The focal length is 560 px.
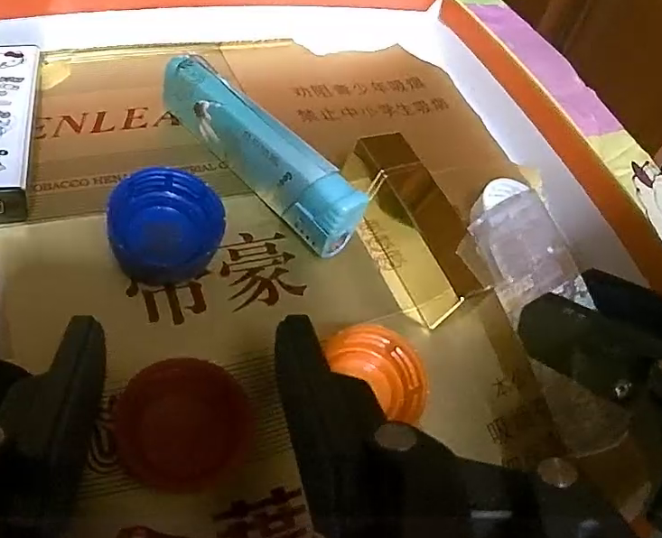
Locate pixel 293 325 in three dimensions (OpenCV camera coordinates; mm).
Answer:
(-8, 12, 118)

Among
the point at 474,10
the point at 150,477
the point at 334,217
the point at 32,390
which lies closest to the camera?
the point at 32,390

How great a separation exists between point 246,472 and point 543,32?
667 mm

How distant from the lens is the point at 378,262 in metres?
0.166

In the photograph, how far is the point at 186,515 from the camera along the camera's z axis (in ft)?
0.367

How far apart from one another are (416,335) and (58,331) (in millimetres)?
97

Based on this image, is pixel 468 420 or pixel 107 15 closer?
pixel 468 420

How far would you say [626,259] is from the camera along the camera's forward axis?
0.628 feet

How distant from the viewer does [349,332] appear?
0.456 feet

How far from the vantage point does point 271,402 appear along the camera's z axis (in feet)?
0.435

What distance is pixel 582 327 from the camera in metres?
0.133

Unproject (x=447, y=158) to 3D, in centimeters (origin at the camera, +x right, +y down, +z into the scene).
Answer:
(4.6, -4.1, 21.0)

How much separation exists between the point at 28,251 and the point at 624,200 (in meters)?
0.201

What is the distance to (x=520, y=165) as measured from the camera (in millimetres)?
223

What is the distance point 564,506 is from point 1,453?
0.084 m

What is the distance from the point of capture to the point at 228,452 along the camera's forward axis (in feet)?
0.379

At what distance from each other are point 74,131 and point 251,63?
80 millimetres

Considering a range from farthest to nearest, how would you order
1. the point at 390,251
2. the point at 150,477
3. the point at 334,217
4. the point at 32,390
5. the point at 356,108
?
the point at 356,108 > the point at 390,251 > the point at 334,217 > the point at 150,477 > the point at 32,390

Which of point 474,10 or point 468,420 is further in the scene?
point 474,10

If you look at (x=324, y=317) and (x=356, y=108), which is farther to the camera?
(x=356, y=108)

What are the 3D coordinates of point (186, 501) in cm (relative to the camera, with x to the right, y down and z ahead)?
(-2.9, 5.3, 11.4)

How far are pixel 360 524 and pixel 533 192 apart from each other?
0.466 feet

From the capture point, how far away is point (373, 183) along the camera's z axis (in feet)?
0.543
